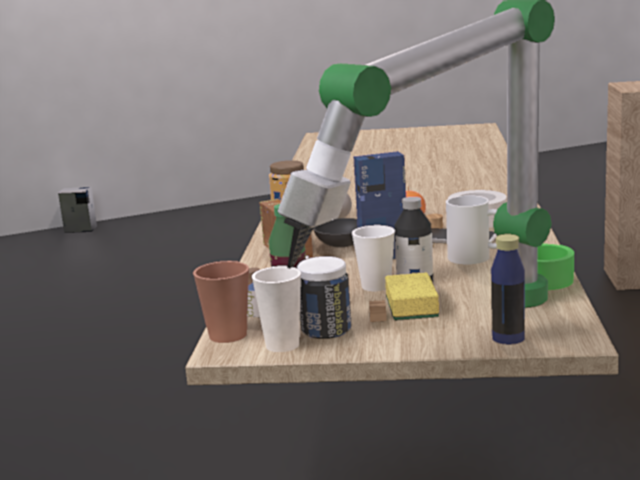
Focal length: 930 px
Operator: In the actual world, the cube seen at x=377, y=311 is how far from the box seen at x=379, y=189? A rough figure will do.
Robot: 0.3 metres
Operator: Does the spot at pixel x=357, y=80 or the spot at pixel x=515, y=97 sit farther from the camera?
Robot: the spot at pixel x=515, y=97
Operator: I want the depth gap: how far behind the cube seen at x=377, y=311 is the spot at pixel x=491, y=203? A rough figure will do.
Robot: 0.4 metres
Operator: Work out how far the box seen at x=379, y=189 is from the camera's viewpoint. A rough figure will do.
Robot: 1.6 metres
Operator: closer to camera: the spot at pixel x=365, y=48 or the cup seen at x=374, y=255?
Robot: the cup seen at x=374, y=255
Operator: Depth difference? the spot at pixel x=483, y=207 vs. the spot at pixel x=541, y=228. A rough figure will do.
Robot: 0.2 metres
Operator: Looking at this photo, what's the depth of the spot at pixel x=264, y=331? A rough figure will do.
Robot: 1.3 metres
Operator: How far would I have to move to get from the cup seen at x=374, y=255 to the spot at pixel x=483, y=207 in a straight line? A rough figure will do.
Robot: 0.2 metres
